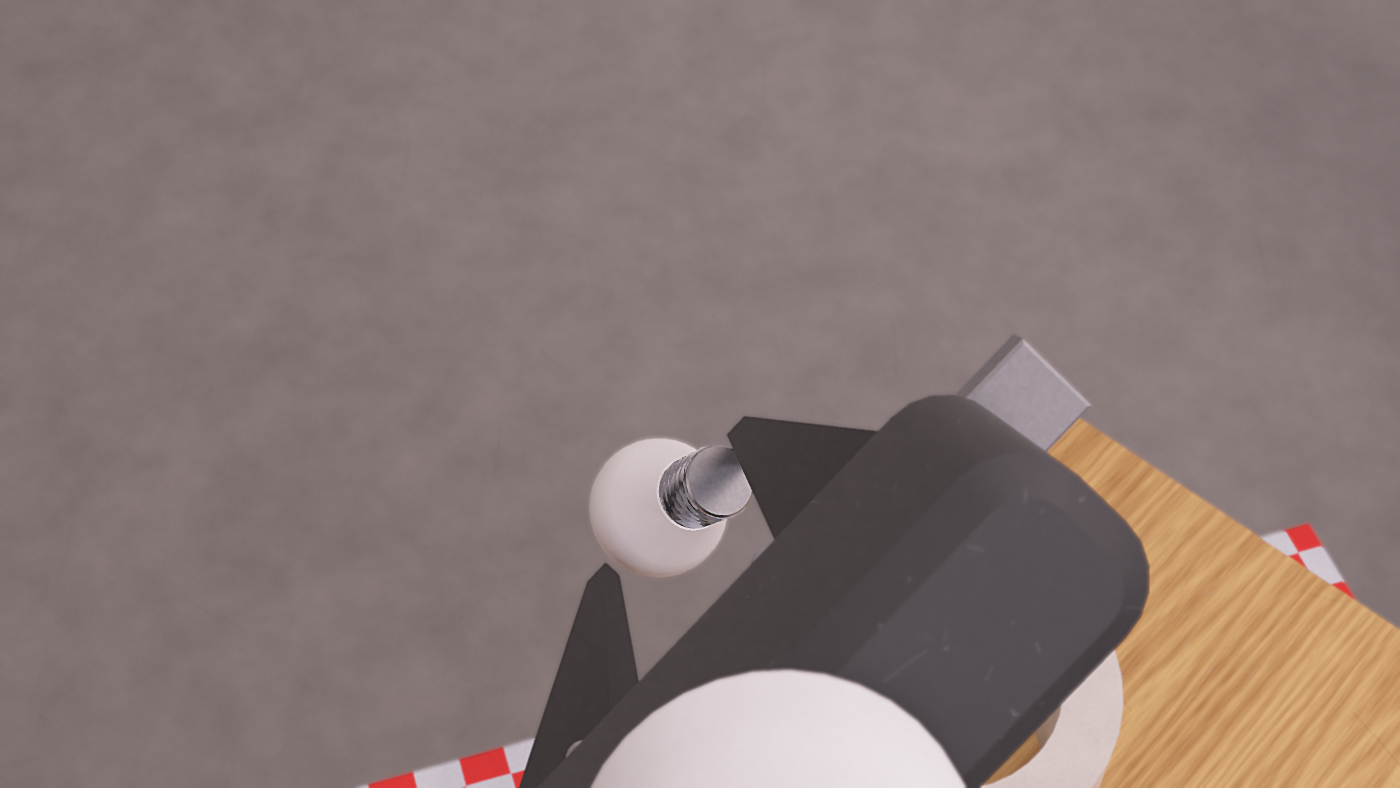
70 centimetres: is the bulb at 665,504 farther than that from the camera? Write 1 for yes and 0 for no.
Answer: 0
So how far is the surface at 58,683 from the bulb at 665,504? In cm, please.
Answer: 122.1 centimetres.
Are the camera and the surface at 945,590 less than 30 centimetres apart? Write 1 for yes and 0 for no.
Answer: 1
